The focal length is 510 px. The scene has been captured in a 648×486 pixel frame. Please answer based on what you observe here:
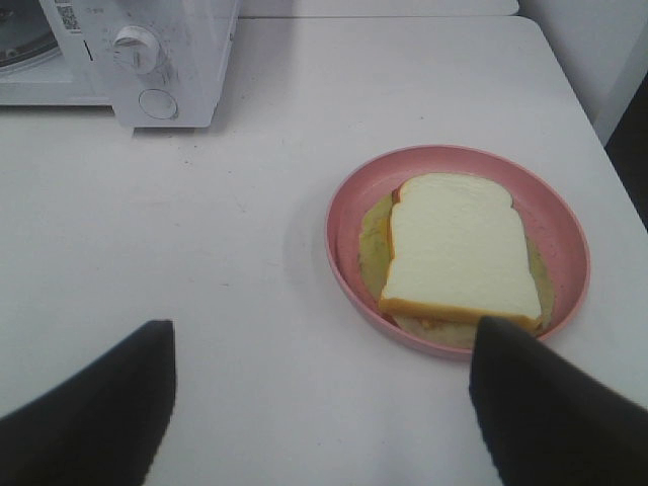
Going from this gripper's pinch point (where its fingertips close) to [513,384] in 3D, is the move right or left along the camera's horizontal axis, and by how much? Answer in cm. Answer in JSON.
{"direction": "right", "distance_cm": 3.7}

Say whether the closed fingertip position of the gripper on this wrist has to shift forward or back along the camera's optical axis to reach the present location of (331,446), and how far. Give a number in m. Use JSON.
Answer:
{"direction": "forward", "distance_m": 0.211}

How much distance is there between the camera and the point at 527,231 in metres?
0.438

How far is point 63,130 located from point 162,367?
1.680 feet

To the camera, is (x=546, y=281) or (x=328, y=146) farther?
(x=328, y=146)

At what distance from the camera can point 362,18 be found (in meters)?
0.690

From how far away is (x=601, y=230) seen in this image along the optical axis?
1.478 feet

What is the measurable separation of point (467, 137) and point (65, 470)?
0.514m

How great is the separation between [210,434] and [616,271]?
0.342m

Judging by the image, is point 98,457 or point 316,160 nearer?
point 98,457

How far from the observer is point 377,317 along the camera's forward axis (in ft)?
1.186

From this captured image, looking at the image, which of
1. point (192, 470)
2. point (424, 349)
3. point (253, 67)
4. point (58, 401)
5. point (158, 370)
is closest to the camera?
point (58, 401)

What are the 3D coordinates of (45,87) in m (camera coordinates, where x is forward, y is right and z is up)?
(0.482, -0.263, 0.128)

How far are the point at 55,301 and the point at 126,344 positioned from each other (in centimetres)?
35.4

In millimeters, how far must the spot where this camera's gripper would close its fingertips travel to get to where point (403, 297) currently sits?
237

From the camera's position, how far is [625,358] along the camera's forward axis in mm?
371

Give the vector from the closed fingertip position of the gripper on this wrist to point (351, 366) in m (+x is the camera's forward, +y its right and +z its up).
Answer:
(0.247, 0.020, -0.072)

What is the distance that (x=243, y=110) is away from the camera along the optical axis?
1.845 feet

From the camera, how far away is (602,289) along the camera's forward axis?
0.410 metres

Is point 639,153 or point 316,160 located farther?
point 639,153

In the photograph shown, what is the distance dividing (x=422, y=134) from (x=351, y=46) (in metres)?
0.184

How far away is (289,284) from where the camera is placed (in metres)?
0.413

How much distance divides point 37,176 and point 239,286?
0.246 metres

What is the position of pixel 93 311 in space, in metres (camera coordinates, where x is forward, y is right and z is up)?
(0.400, -0.180, -0.069)

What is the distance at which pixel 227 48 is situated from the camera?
59.1 centimetres

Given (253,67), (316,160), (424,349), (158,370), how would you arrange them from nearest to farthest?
(158,370) < (424,349) < (316,160) < (253,67)

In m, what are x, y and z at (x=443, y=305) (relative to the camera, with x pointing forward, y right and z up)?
(0.347, 0.083, -0.056)
